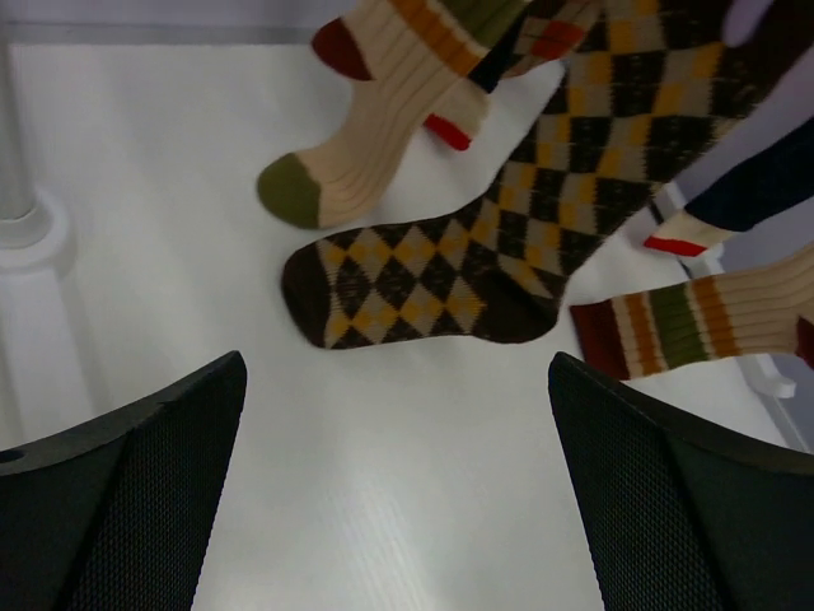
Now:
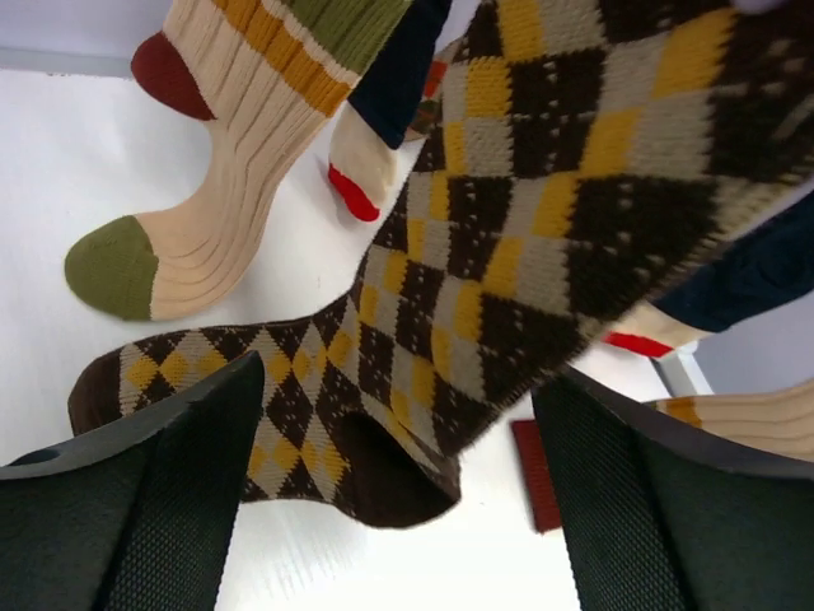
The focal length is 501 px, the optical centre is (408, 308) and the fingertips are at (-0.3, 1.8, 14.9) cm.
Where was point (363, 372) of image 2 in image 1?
[501, 241]
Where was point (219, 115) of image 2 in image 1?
[378, 77]
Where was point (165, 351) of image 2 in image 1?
[349, 242]
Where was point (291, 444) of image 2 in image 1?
[438, 300]
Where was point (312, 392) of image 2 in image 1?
[456, 262]
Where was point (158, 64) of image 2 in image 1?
[336, 42]
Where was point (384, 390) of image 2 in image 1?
[520, 248]
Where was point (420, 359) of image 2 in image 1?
[549, 223]
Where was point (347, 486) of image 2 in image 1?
[484, 319]
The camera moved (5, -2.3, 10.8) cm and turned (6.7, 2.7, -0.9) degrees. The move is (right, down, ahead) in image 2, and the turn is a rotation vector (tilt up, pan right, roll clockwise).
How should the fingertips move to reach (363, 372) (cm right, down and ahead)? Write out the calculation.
Match in image 1: (501, 241)
Lens distortion: small
Without the rotation = (501, 241) rotated by (-6.7, -2.7, 0.9) degrees = (477, 302)
Disparity in x = 477 - 363 = 114 px
Pixels from centre = 477 - 408 = 69 px
Depth = (focal length * move right - pixels from centre * move ahead) / disparity = (501 * 5 - 69 * 10.8) / 114 = (2505 - 745.2) / 114 = 1759.8 / 114 = 15.4 cm
Right of the camera = (x - centre x) * depth / focal length = (363 - 408) * 15.4 / 501 = -1.4 cm
Down from the camera = (y - centre y) * depth / focal length = (372 - 308) * 15.4 / 501 = 2.0 cm
Offset = (right, down, depth) - fingertips = (-1.4, 2.0, 15.4) - (-0.3, 1.8, 14.9) = (-1.1, 0.2, 0.5) cm
Would the fingertips close on that exact spot? yes
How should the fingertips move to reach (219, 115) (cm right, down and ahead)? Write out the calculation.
Match in image 1: (378, 77)
Lens distortion: small
Without the rotation = (378, 77) rotated by (-6.7, -2.7, 0.9) degrees = (359, 143)
Disparity in x = 359 - 219 = 140 px
Pixels from centre = 359 - 408 = -49 px
Depth = (focal length * move right - pixels from centre * move ahead) / disparity = (501 * 5 - (-49) * 10.8) / 140 = (2505 - (-529.2)) / 140 = 3034.2 / 140 = 21.7 cm
Right of the camera = (x - centre x) * depth / focal length = (219 - 408) * 21.7 / 501 = -8.2 cm
Down from the camera = (y - centre y) * depth / focal length = (115 - 308) * 21.7 / 501 = -8.4 cm
Offset = (right, down, depth) - fingertips = (-8.2, -8.4, 21.7) - (-0.3, 1.8, 14.9) = (-7.9, -10.2, 6.8) cm
Would the fingertips close on that exact spot? no
